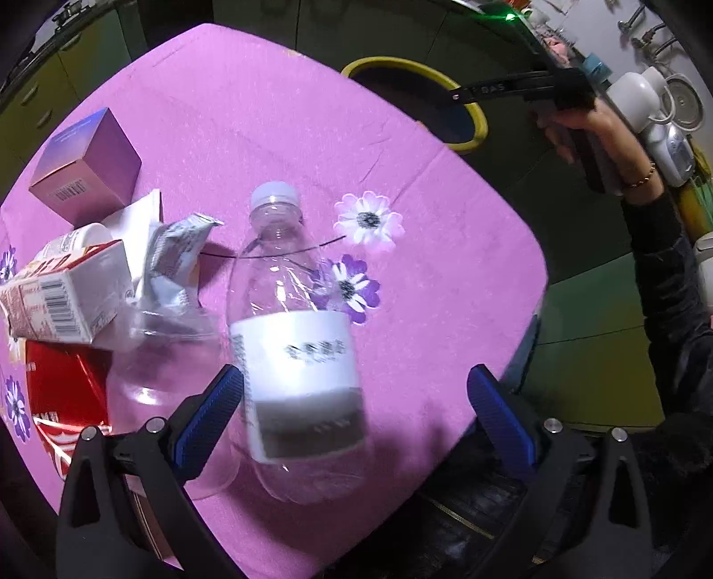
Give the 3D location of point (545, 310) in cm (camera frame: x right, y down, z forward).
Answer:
(84.8, 7.8, 100.7)

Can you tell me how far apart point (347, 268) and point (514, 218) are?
17.5 cm

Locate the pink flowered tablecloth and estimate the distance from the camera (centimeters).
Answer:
[445, 290], 19.3 centimeters

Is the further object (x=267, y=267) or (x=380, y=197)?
(x=380, y=197)

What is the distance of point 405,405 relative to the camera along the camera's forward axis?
168 mm

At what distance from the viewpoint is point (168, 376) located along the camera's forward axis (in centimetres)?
14.3

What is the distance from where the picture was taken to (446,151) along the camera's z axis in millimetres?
231

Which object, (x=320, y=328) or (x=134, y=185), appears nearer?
(x=320, y=328)

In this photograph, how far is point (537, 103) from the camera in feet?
0.592

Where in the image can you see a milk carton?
(58, 294)

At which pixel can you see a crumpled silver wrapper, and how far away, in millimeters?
(174, 258), 129 millimeters

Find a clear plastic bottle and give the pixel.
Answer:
(289,348)

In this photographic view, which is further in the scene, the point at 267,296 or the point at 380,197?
the point at 380,197

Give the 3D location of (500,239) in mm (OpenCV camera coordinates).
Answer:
(129, -47, 216)

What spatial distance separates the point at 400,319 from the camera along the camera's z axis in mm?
182

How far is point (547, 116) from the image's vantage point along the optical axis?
0.183 metres

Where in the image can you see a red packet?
[62,383]

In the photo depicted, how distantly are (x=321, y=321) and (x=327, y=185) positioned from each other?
4.80 inches

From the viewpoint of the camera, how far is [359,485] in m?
0.149

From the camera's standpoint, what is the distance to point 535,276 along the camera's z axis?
0.708 feet

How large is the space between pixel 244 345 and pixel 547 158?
84.0 centimetres

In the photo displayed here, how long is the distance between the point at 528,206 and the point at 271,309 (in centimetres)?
93.0

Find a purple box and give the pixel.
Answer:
(89, 165)
